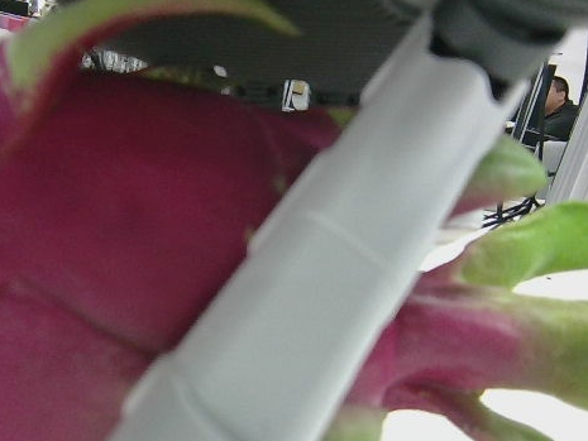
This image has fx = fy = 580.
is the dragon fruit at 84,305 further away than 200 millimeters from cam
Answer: no
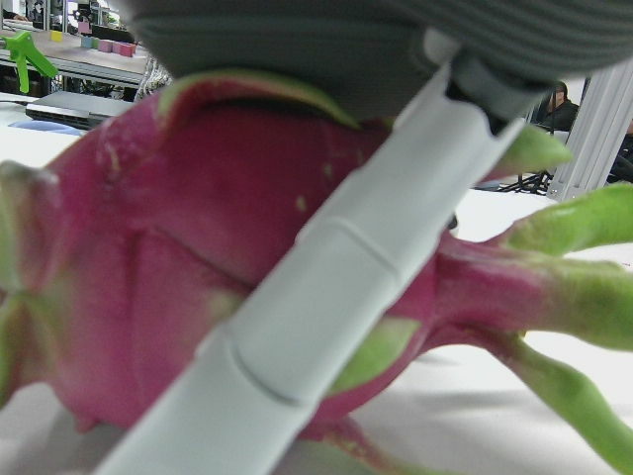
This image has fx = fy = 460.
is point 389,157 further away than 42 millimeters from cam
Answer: yes
